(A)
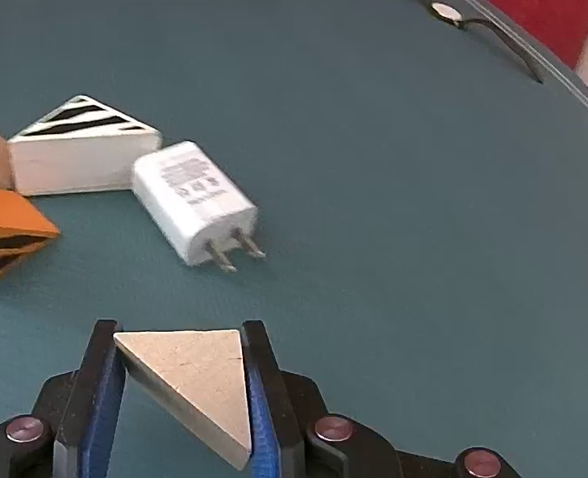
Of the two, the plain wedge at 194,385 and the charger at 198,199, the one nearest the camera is the plain wedge.
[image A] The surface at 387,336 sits 18.5 centimeters from the camera.
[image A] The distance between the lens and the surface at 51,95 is 22.7 centimeters.
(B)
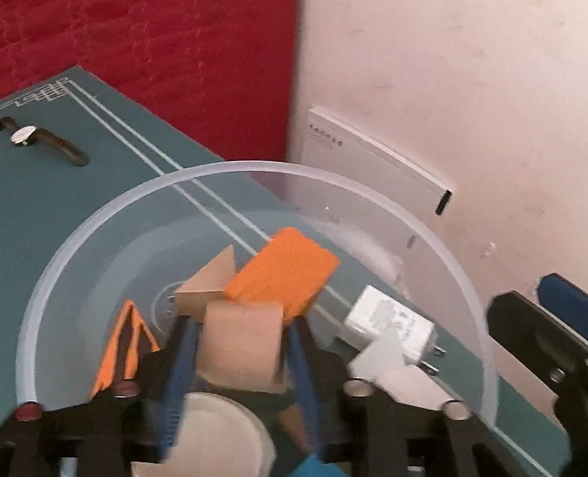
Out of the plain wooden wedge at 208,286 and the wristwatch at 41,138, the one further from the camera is the wristwatch.
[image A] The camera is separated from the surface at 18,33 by 25.9 centimeters.
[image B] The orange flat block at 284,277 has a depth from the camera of 13.2 centimeters.
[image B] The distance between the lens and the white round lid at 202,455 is 10.6 centimeters.
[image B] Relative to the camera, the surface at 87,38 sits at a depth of 36.8 centimeters.
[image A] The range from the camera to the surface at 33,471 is 6.9 centimeters.
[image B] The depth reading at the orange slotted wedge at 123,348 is 12.0 centimeters.
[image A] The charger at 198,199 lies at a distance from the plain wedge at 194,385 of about 9.1 centimeters.
